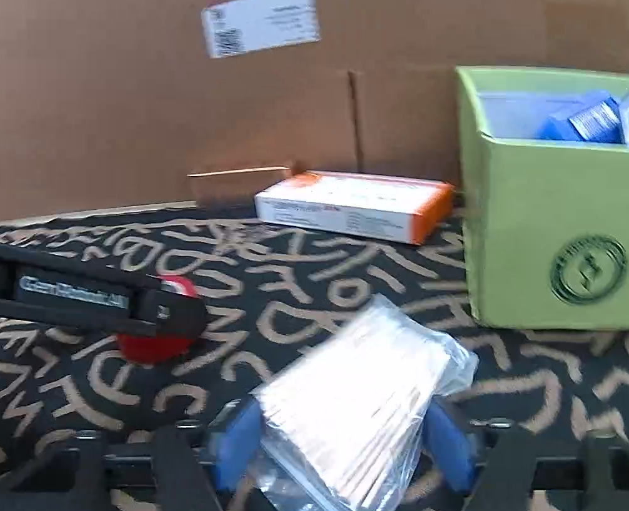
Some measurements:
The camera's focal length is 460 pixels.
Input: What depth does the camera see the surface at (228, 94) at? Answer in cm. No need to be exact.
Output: 34 cm
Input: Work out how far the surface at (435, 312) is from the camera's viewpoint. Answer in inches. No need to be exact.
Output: 8 in
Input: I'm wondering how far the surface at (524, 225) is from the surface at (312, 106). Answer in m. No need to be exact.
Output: 0.21 m
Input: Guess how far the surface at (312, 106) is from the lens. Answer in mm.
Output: 333 mm
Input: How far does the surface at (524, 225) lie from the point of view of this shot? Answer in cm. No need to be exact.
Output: 17 cm
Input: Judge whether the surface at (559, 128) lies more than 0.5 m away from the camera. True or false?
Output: false
